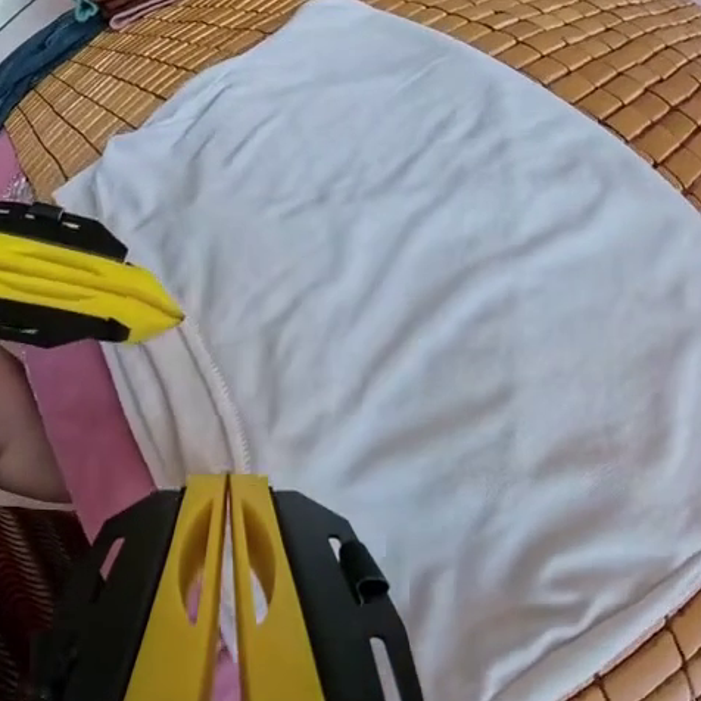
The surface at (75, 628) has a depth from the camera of 5 centimetres.
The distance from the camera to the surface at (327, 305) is 20 centimetres.
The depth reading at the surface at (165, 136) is 28 centimetres.
